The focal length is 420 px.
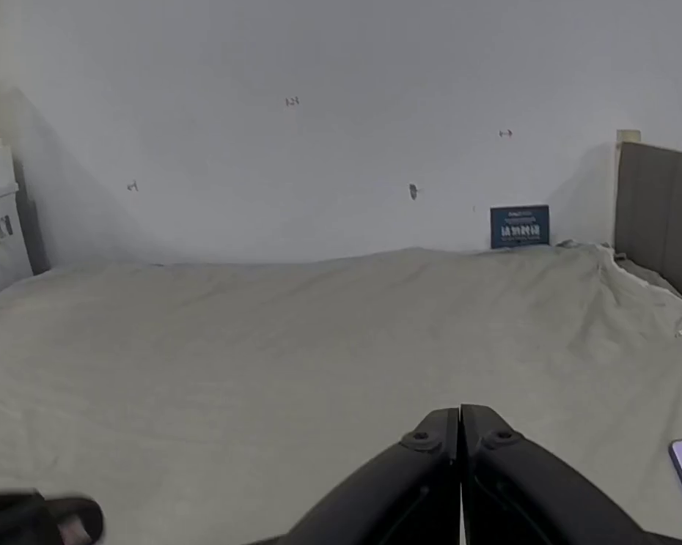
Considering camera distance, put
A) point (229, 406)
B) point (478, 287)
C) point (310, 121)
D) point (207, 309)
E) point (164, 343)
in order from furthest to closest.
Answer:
point (310, 121)
point (207, 309)
point (478, 287)
point (164, 343)
point (229, 406)

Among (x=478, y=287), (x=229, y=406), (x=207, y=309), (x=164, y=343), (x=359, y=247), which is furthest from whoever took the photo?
(x=359, y=247)

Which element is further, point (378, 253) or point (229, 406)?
point (378, 253)

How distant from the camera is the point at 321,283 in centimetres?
105.3

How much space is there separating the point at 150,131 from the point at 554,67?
4.232 feet

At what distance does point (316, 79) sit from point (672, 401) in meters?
1.141

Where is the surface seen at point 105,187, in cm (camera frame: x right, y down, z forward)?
(-89.8, -27.9, 142.0)

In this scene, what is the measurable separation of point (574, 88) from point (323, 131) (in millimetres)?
739

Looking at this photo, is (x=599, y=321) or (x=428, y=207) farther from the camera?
(x=428, y=207)

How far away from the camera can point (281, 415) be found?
1.955 feet

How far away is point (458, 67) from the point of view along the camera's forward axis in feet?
3.337

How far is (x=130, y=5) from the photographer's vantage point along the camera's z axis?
1.159 meters

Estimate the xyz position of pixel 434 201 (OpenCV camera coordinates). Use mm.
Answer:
(267, -207, 1169)

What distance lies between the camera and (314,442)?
0.534 meters

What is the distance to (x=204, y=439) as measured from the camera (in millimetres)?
563

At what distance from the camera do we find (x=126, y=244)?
147.9 cm

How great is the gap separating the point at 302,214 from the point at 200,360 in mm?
628

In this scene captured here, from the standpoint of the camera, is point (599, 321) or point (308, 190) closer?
point (599, 321)

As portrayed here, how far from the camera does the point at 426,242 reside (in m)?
1.219

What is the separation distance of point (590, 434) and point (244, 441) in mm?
454

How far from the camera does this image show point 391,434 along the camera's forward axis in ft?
1.719

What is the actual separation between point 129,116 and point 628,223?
1589 millimetres

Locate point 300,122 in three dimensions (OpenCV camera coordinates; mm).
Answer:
(-134, -429, 1176)
